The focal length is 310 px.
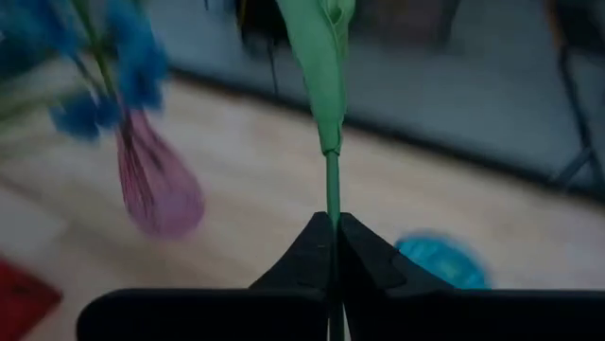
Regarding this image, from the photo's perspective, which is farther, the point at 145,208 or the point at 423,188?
the point at 423,188

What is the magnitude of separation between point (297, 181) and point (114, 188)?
0.196m

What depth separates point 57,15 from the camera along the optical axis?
140 mm

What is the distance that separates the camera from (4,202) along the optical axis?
1.015ft

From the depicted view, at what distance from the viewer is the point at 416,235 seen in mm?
306

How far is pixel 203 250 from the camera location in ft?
0.939

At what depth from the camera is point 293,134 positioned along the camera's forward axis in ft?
1.298

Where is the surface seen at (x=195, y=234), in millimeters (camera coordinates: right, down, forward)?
(-106, 60, 296)

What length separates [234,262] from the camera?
27.9cm

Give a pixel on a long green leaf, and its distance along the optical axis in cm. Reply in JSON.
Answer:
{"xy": [321, 57], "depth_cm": 10.8}

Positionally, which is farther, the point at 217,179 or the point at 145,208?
the point at 217,179

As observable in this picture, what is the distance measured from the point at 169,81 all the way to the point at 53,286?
0.308 metres

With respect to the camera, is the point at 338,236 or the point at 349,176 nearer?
the point at 338,236

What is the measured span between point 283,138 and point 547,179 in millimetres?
314

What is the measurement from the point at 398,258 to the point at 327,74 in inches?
2.62

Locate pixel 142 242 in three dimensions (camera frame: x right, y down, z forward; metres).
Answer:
(-0.153, 0.067, 0.287)

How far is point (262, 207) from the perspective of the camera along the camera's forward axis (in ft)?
1.051

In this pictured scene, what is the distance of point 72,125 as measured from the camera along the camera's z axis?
0.628ft
